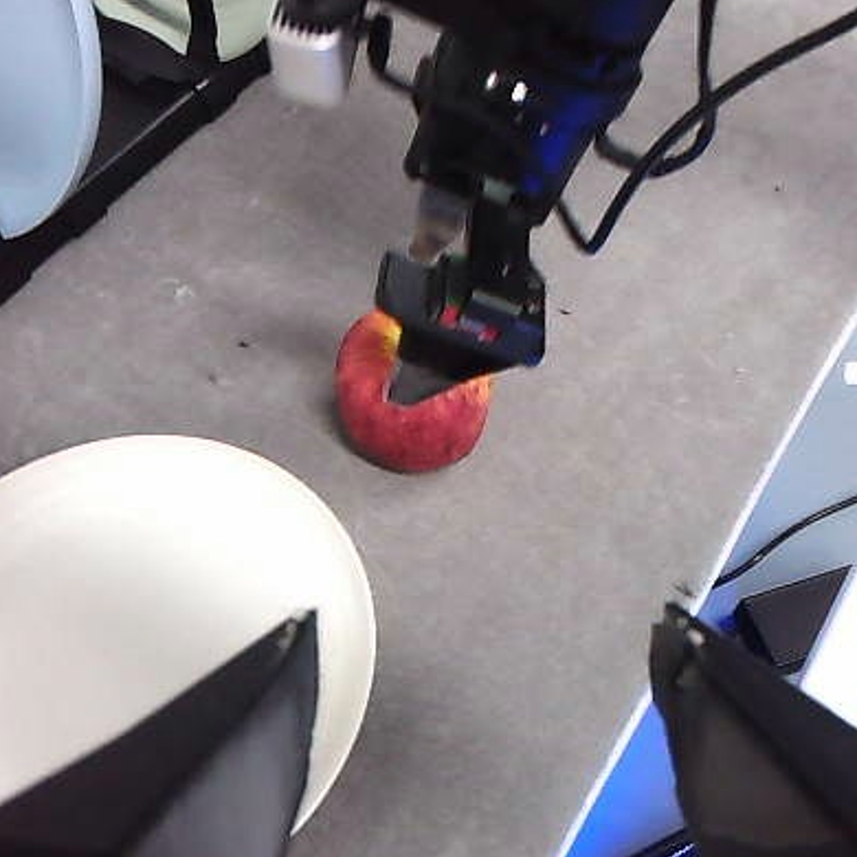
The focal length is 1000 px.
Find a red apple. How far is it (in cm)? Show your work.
Position in the image: (425, 436)
Edge pixels: (337, 361), (474, 445)
Apparent size = sqrt((474 - 337)^2 + (445 - 361)^2) = 161 px
True size: about 7.2 cm
Depth = focal length * true size / apparent size = 1000 * 7.2 / 161 = 44.7 cm
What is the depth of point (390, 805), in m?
0.394
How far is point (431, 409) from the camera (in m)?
0.424
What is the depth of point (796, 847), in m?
0.089
